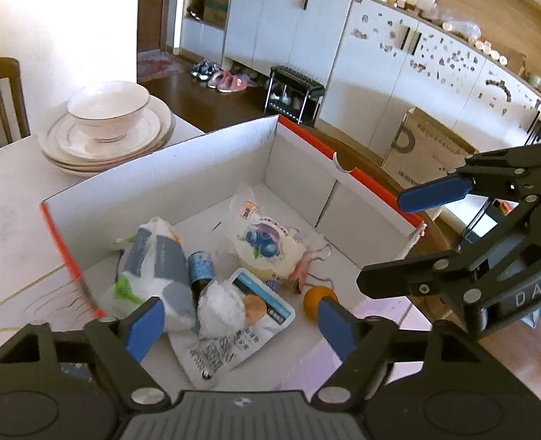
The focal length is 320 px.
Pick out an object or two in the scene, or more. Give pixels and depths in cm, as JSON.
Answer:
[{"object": "small bottle", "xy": [202, 269], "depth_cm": 28.9}, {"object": "box", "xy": [160, 163], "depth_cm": 27.9}, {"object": "bowl", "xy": [109, 107], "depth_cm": 34.9}, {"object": "tissue pack", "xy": [156, 270], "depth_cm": 24.6}, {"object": "white wad", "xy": [220, 303], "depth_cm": 24.8}, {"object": "bagged bun", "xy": [265, 245], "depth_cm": 28.9}]

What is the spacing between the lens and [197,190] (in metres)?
0.345

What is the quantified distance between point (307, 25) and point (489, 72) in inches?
45.26

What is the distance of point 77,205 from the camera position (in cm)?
23.2

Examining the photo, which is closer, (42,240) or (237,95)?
(42,240)

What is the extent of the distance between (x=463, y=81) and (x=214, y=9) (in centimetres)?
197.1

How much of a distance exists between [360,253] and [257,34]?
218.4 centimetres

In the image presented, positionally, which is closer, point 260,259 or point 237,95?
point 260,259

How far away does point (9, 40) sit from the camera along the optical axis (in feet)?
2.048

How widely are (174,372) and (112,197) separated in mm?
165

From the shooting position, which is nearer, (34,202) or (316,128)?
(34,202)

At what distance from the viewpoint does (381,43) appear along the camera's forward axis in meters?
1.528

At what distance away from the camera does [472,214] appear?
1.656 m

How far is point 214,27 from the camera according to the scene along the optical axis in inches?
90.24

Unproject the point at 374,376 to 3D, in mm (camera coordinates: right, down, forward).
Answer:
(26, 38, 68)

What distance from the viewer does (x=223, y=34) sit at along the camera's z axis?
88.69 inches

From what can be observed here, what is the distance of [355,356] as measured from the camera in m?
0.076

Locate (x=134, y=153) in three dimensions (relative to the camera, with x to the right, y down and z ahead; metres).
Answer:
(-0.173, -0.086, 0.375)
